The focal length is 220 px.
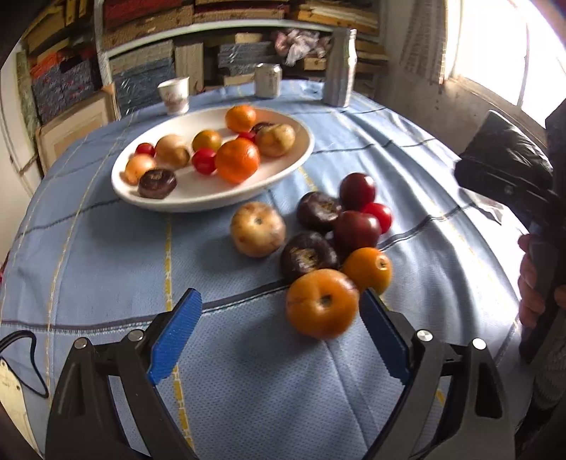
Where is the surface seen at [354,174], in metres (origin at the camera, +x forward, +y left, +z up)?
(0.197, -0.073, 0.057)

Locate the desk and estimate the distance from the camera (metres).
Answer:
(106, 248), 0.171 metres

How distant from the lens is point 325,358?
12.1cm

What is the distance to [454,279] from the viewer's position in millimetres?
149

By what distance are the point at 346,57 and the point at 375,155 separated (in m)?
0.28

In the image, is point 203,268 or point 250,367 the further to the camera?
point 203,268

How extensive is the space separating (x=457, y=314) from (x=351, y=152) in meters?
0.25

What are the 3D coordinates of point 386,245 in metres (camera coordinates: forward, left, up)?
(0.183, -0.098, -0.011)

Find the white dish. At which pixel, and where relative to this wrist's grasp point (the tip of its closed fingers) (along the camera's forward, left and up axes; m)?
[212, 198], offset (0.031, 0.052, 0.062)

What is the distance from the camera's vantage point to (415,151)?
320 millimetres

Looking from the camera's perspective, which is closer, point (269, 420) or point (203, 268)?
point (269, 420)

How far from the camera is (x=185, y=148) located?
0.23 m

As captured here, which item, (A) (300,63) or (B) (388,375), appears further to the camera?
(A) (300,63)

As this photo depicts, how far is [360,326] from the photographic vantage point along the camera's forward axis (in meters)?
0.13

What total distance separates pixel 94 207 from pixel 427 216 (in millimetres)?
406

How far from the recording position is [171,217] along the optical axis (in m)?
0.20

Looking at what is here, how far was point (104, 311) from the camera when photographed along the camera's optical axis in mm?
130

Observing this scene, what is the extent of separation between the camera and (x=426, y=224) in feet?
0.64

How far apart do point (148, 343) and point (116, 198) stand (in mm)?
239
